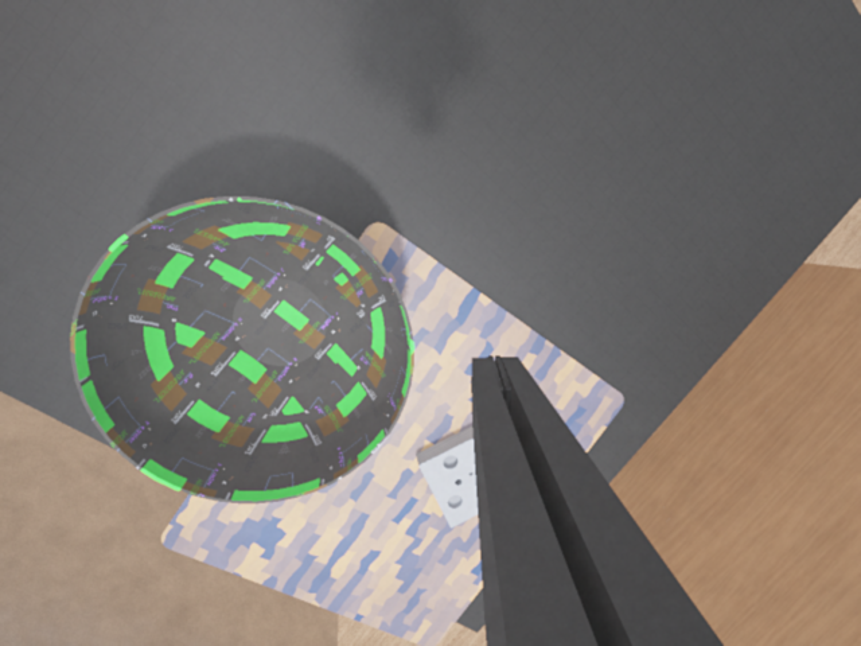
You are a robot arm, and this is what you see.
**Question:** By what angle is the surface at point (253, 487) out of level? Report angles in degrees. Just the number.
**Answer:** 85

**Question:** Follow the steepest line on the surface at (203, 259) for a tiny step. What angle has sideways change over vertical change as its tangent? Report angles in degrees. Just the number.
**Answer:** 38

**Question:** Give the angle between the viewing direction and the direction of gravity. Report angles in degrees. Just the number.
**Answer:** 18

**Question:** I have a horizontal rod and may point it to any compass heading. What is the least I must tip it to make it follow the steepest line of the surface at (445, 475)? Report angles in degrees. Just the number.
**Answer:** 2

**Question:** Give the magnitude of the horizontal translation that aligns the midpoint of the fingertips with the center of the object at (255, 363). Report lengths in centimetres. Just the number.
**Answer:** 13

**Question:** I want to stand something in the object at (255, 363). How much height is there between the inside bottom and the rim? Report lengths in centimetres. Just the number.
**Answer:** 12

